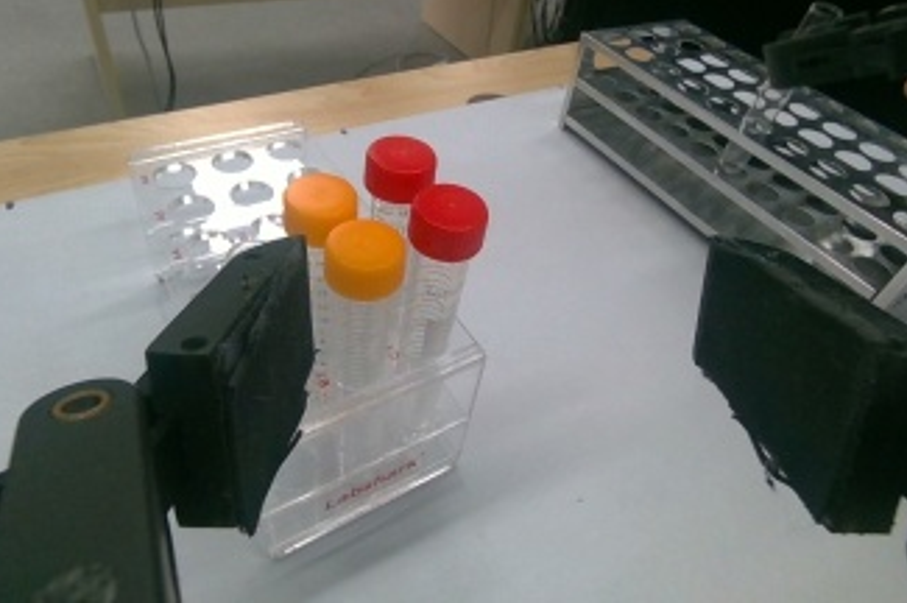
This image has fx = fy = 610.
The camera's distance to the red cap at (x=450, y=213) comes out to 6 in.
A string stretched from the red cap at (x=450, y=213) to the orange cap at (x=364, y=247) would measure 1 in.
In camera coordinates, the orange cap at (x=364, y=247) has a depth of 6 in.
